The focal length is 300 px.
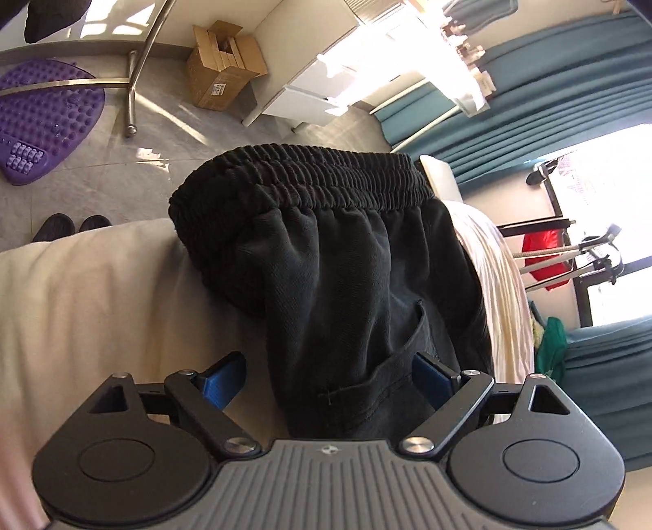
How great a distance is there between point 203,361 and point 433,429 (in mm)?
141

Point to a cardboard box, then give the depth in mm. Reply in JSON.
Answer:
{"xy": [224, 65], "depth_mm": 850}

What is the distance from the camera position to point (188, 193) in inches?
6.31

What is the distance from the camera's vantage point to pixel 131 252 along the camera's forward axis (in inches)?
6.71

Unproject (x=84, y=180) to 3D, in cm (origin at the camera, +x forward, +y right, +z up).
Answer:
(64.8, -73.2, 31.0)

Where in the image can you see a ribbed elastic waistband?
(301,171)

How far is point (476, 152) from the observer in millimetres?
1661

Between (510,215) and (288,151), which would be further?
(510,215)

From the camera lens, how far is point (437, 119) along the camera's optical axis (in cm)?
166.8

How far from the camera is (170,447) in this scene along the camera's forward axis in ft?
0.178

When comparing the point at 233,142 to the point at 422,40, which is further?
the point at 233,142

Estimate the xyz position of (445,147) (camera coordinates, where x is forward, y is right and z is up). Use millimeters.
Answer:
(1787, 781, 919)

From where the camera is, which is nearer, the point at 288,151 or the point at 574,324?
the point at 288,151

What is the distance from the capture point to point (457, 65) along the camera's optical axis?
39.91 inches

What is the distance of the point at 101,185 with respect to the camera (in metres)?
0.689

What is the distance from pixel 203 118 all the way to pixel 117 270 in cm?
111.9

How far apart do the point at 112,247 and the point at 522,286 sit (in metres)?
0.886

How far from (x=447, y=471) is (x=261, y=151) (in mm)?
169

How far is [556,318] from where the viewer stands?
1.471 metres

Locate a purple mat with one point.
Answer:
(41,122)
